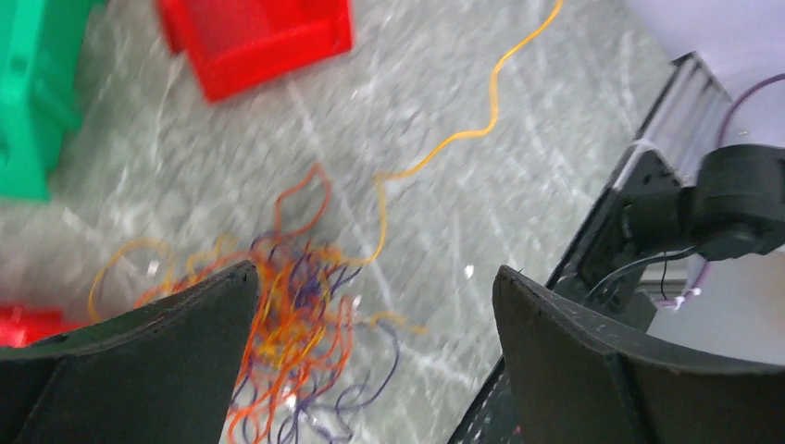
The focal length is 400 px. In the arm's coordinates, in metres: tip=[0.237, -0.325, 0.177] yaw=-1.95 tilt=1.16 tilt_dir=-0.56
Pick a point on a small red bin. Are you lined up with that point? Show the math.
Small red bin: at (284, 37)
Going straight down, the gripper lands at: (298, 294)
Offset right in the picture ≈ -0.030 m
Offset up in the picture ≈ 0.171 m
Picture right, in the arm's axes = (cos(yaw), sin(yaw)) = (cos(-1.95), sin(-1.95)) = (-0.370, -0.929)
Picture up, in the arm's axes = (-sin(yaw), cos(yaw)) = (0.929, -0.370)
Move = offset right · picture right + offset up · picture up = -0.030 · (-0.370, -0.929) + 0.171 · (0.929, -0.370) = (0.170, -0.035) m
Goal = tip + move = (0.237, -0.325) + (0.170, -0.035) = (0.407, -0.360) m
Distance to move = √(0.170² + (-0.035)²) = 0.174 m
Lined up (within 0.02 m)? 0.174 ≥ 0.02, so no
